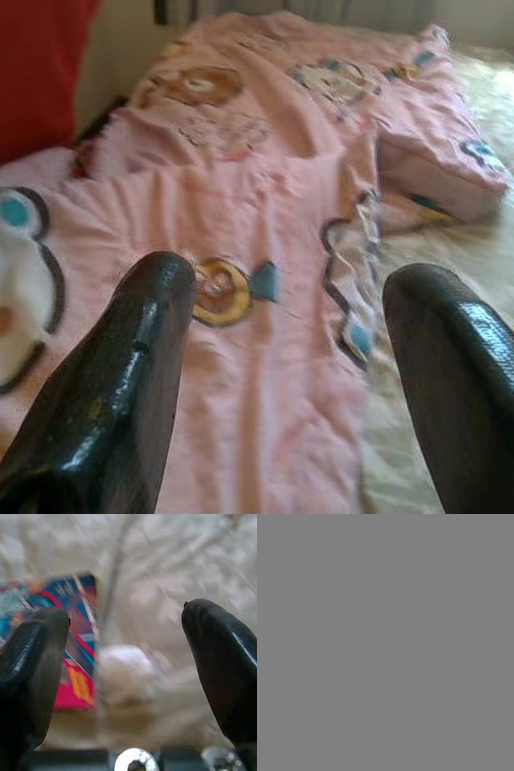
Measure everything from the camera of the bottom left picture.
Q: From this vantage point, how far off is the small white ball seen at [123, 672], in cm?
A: About 22.3 centimetres.
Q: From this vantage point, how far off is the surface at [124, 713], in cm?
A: About 22.3 centimetres.
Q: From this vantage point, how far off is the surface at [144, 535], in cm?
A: About 28.6 centimetres.
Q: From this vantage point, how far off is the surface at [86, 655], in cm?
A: About 23.0 centimetres.
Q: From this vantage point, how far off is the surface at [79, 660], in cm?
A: About 23.0 centimetres.
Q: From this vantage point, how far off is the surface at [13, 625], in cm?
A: About 25.3 centimetres.
